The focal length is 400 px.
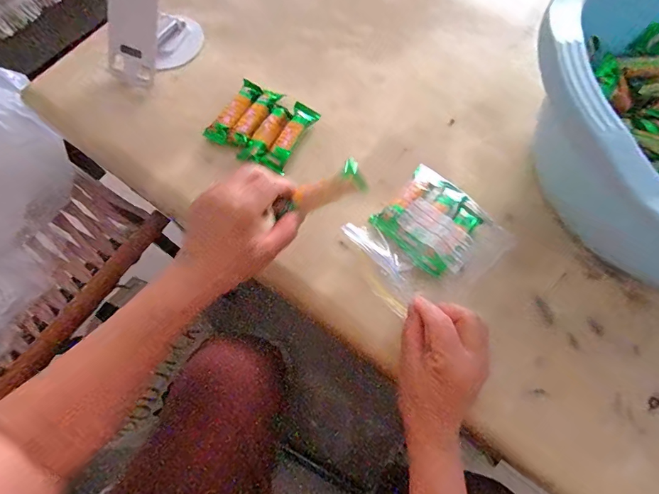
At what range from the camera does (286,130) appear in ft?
1.481

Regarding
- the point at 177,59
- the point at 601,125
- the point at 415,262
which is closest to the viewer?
the point at 601,125

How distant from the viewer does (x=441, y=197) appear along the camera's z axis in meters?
0.421

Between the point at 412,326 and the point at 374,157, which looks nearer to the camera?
the point at 412,326

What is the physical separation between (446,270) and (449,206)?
0.237 feet

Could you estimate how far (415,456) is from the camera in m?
0.352

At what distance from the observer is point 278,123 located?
0.454 meters

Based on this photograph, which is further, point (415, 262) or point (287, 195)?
point (415, 262)

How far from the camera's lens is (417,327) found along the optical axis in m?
0.353

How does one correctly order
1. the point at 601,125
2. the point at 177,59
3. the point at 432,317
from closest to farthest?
the point at 601,125 → the point at 432,317 → the point at 177,59

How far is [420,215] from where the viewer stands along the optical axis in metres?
0.413

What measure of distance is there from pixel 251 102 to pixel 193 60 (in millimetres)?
137

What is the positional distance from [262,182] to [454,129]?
28.1cm

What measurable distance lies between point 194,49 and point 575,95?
461mm

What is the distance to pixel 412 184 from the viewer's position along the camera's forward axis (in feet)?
1.388

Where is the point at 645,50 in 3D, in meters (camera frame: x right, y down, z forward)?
(0.349, -0.218, 0.437)

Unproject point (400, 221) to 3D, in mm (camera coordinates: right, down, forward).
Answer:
(74, -27, 411)

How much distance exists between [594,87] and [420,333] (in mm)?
230

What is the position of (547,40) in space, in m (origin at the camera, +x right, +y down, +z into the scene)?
(0.172, -0.163, 0.312)

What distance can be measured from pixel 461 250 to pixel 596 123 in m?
0.155

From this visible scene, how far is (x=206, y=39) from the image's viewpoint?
53.6 centimetres

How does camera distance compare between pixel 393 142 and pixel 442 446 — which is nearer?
pixel 442 446

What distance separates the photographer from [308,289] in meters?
0.406
